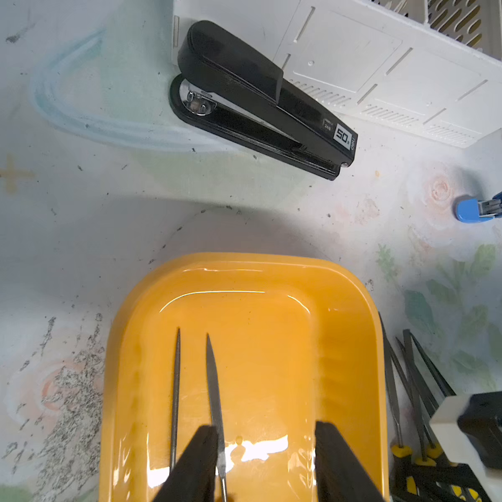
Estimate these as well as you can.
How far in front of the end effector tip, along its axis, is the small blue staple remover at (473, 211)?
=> Roughly 9.5 inches ahead of the tips.
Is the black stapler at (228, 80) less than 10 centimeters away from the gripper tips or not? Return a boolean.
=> False
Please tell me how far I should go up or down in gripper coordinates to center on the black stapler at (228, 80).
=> The gripper should go 4.2 inches up.
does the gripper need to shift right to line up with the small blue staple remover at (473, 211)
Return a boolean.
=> True
